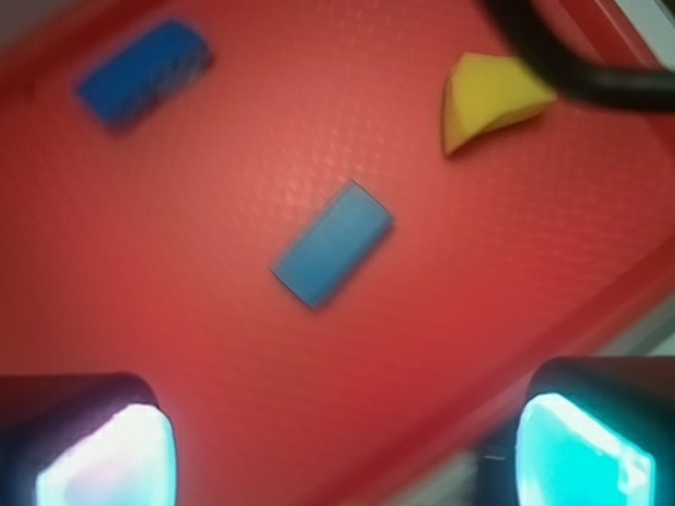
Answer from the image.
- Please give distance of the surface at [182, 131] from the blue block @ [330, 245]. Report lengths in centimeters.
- 10.6 centimeters
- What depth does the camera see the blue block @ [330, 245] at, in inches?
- 9.3 inches
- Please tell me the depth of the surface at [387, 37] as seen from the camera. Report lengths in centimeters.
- 26.0 centimeters
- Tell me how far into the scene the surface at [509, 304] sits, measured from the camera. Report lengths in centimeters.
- 25.3 centimeters
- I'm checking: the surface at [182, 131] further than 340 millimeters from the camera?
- No
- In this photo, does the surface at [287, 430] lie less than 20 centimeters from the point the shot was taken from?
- No
